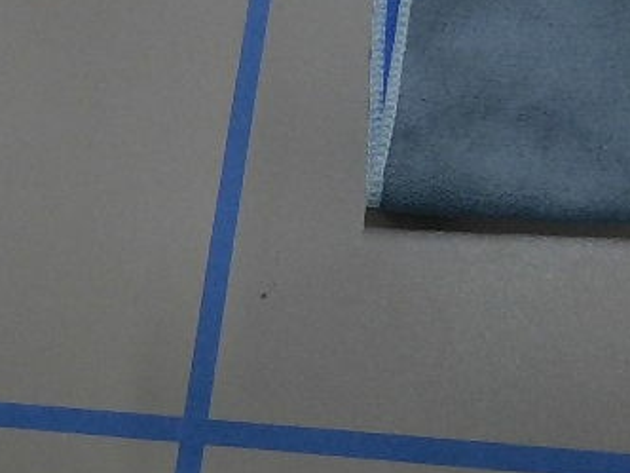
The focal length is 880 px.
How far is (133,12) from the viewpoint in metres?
0.413

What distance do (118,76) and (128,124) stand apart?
25mm

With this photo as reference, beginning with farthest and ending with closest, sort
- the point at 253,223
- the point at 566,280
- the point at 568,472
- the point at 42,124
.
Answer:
the point at 42,124 > the point at 253,223 > the point at 566,280 > the point at 568,472

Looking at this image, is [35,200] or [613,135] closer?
[613,135]

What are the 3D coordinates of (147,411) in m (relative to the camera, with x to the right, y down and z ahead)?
(-0.067, 0.069, 0.343)

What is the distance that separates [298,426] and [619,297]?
0.132 metres

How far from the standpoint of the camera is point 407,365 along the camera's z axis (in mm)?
336

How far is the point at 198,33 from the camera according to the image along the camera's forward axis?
0.404 metres

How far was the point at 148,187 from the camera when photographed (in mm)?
379

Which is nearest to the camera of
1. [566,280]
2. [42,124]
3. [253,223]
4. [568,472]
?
[568,472]

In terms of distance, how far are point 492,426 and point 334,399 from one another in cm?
6.0

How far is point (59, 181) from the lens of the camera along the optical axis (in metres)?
0.385

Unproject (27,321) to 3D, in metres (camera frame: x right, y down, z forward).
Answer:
(-0.120, 0.036, 0.363)

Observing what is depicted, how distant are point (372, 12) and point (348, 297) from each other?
0.131 metres

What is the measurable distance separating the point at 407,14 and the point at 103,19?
141 mm

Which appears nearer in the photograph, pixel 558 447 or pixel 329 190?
pixel 558 447

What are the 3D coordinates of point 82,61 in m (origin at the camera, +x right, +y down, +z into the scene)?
(-0.106, -0.079, 0.407)

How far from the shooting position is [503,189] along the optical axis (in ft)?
1.137

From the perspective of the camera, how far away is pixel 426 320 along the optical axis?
34.2 centimetres

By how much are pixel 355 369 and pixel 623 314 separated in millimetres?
104

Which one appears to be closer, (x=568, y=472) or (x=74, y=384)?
(x=568, y=472)

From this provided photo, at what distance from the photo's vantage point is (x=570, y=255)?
345 mm

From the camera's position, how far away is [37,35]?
1.362ft
